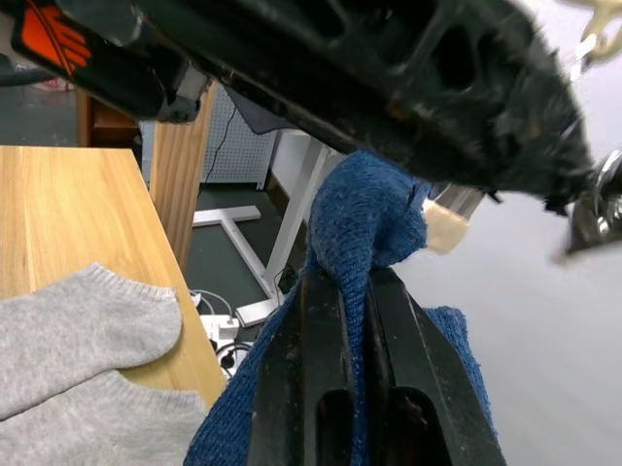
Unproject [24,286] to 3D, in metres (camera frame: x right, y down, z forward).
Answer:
(-0.192, 0.039, 0.251)

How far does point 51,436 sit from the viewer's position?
185mm

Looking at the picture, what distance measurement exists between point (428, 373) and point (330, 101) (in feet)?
0.15

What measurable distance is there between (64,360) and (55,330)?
0.92 inches

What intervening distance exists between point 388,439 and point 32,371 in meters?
0.22

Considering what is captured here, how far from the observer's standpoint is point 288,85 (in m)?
0.06

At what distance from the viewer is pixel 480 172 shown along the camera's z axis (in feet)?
0.21

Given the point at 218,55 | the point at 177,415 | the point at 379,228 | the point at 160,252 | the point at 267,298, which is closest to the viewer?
the point at 218,55

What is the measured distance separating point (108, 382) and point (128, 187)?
0.682 feet

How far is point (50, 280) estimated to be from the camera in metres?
0.26

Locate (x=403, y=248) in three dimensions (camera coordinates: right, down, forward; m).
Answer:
(0.022, 0.004, 0.090)

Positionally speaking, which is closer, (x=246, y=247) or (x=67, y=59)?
(x=67, y=59)

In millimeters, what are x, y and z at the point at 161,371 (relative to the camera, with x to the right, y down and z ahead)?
(-93, 88, 233)

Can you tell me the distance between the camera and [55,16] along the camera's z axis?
0.211 feet

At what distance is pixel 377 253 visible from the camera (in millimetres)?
89

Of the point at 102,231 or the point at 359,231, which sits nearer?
the point at 359,231

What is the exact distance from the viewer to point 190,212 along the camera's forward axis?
0.39 metres

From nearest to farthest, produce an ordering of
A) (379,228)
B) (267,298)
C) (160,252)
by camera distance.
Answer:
(379,228)
(160,252)
(267,298)

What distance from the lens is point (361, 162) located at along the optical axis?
0.300 feet

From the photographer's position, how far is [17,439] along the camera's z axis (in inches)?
7.09

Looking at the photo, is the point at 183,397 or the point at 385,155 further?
the point at 183,397

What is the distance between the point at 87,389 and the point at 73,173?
231 mm

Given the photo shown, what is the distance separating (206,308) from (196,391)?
2.938 ft
